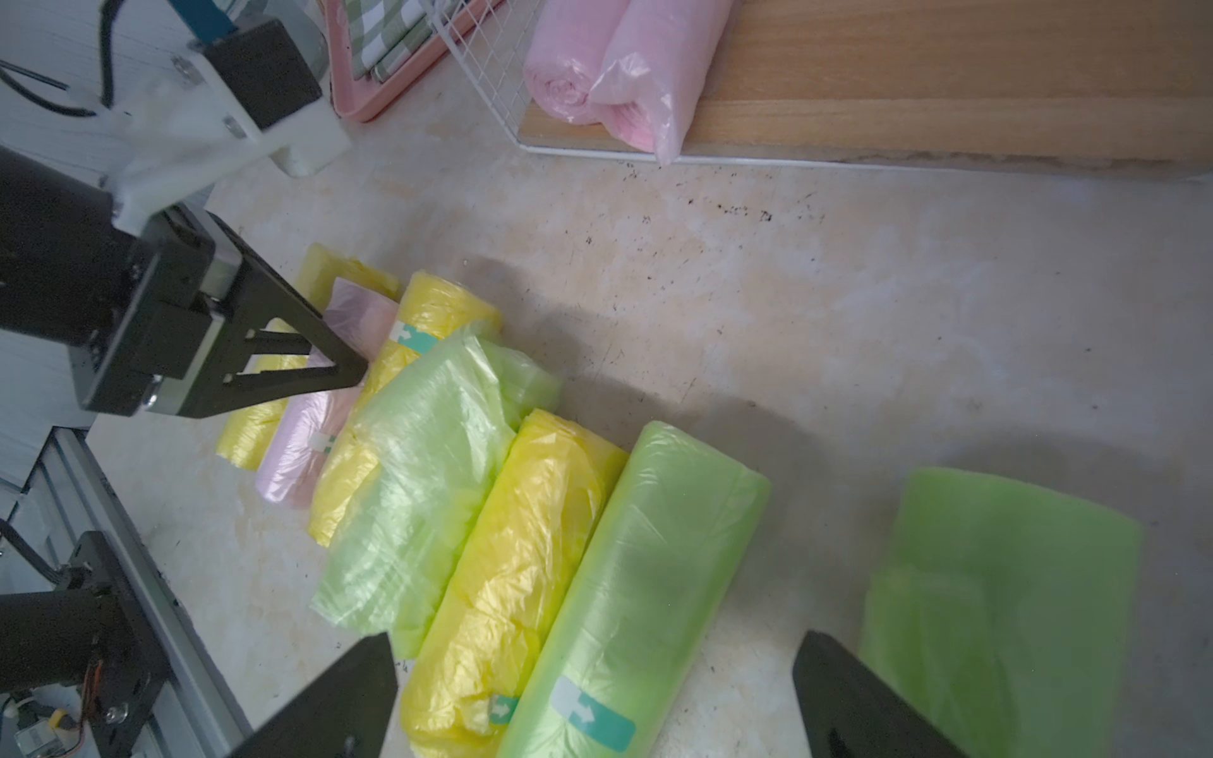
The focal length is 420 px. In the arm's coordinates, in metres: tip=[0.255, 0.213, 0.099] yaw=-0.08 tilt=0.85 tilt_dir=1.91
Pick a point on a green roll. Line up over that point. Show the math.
Green roll: at (642, 576)
Where the gripper would land: (661, 615)
Offset right in the picture ~ -0.006 m
Offset up in the picture ~ 0.012 m
Picture right, in the arm's axes = (cos(yaw), sin(yaw)) = (cos(-0.08), sin(-0.08)) = (0.997, -0.080)
Picture up, in the arm's axes = (-sin(yaw), cos(yaw)) = (0.080, 0.997)
Move = offset right * picture right + offset up * picture up = -0.006 * (0.997, -0.080) + 0.012 * (0.080, 0.997) = (-0.005, 0.012) m
Goal = tip + move = (0.255, 0.213) + (-0.005, 0.012) = (0.250, 0.225) m
Distance to move = sqrt((-0.005)**2 + 0.012**2) = 0.013 m
Lined up already (within 0.02 m)? 0.013 < 0.02, so yes
